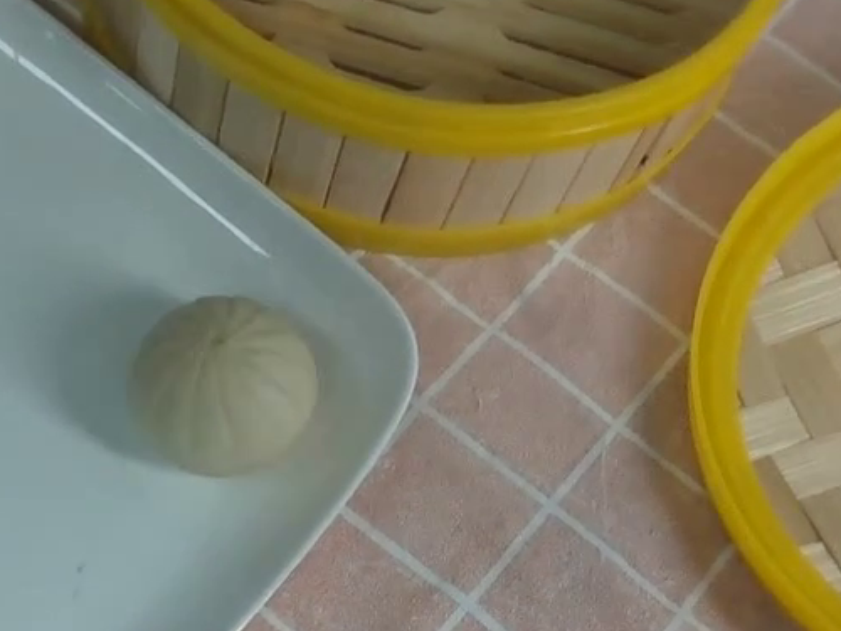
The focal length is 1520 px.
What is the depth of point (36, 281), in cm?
45.9
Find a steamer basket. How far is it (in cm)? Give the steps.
Pixel: (453, 56)
Endpoints: (133, 74), (730, 74)
Apparent size = 730 - 133 = 597 px
True size: about 17.6 cm
Depth = focal length * true size / apparent size = 1520 * 17.6 / 597 = 44.8 cm
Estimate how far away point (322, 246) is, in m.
0.451
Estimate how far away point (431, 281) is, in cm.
47.8
